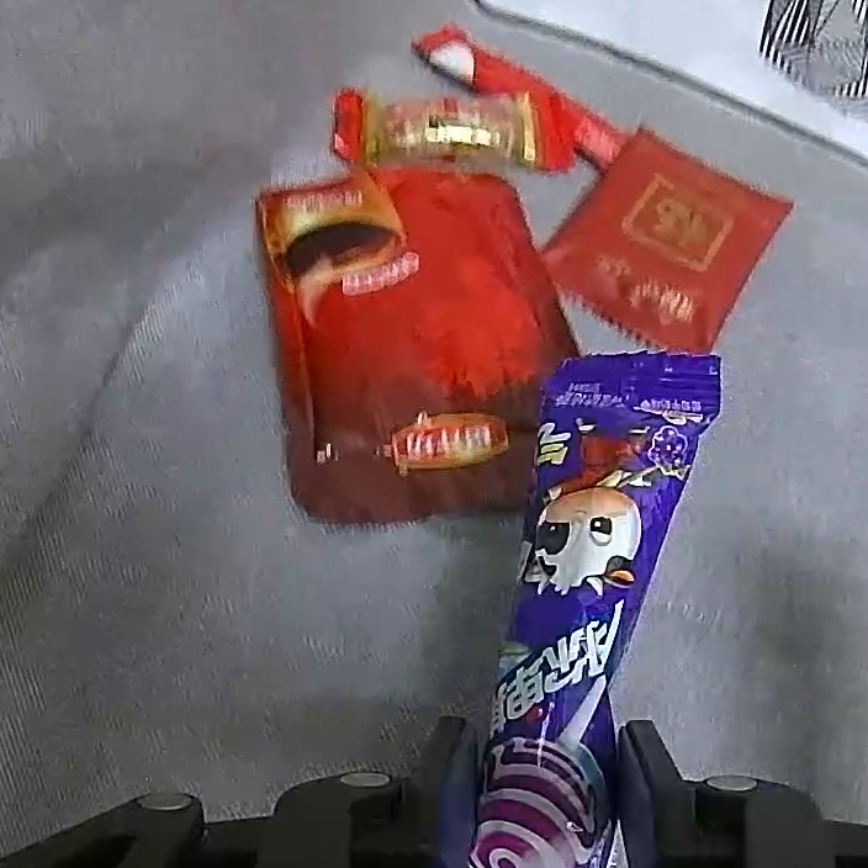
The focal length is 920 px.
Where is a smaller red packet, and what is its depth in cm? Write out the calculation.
Pixel: (662, 244)
Edges: (584, 197), (742, 286)
Size in the image = sqrt((742 - 584)^2 + (286 - 197)^2) = 181 px
Physical size ≈ 5.5 cm
Depth = focal length * physical size / size in the image = 920 * 5.5 / 181 = 28.0 cm
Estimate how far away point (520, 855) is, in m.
0.139
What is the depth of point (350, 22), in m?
0.248
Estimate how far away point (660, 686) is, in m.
0.209
